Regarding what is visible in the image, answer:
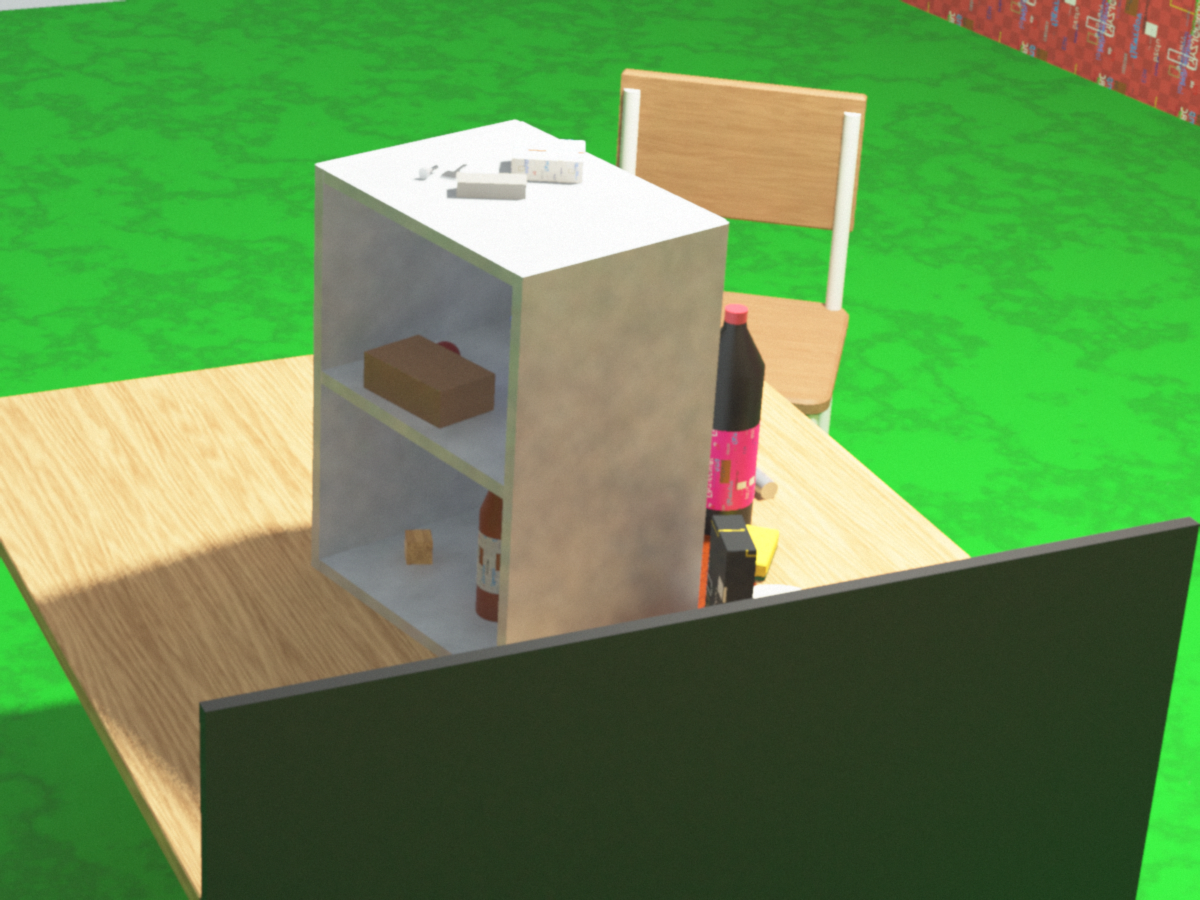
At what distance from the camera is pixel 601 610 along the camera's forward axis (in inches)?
130.69

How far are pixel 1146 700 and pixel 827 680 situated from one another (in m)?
0.463

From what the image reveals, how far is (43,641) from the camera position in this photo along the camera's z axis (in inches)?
181.31

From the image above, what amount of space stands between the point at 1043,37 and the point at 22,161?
2849 mm

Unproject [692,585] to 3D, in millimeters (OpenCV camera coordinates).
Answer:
(114, 166, 3410)

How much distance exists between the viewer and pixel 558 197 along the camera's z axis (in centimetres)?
325.0

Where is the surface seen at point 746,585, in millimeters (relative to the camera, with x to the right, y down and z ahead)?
(174, 161, 3288)

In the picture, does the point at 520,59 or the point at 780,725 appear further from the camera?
the point at 520,59

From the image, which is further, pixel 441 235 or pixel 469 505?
pixel 469 505

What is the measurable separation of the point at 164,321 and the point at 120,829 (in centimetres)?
186.4

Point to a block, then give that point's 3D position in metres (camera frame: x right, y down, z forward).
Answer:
(418, 547), at (-0.230, 0.123, 3.515)

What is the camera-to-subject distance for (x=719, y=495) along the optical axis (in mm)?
3647

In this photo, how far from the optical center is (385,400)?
10.966ft

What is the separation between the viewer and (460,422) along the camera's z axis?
3299 mm

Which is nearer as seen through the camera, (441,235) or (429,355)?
(441,235)

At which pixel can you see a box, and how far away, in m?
(429, 381), 3.282 m

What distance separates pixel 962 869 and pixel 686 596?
0.469 meters

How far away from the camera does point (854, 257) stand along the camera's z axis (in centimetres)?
631.4

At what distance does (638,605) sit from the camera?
3.359m
